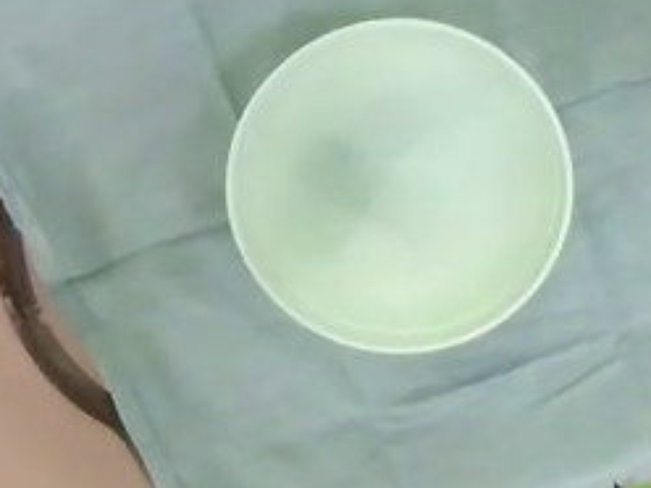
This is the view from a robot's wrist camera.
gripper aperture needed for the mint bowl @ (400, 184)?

About 11.7 cm, judging by the image.

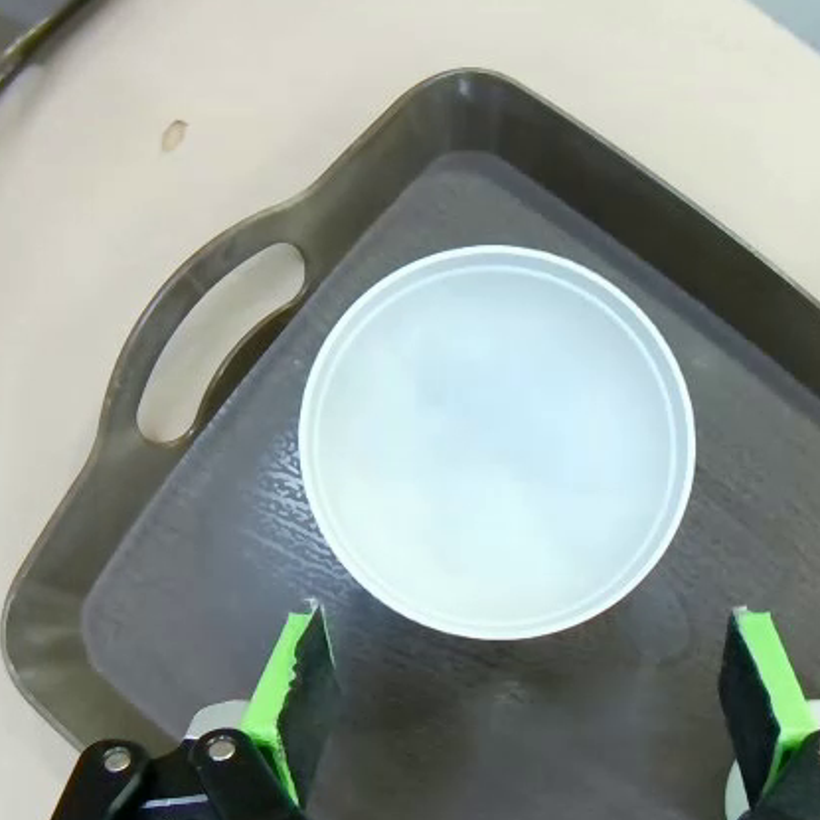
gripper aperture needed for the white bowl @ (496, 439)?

About 11.4 cm, judging by the image.

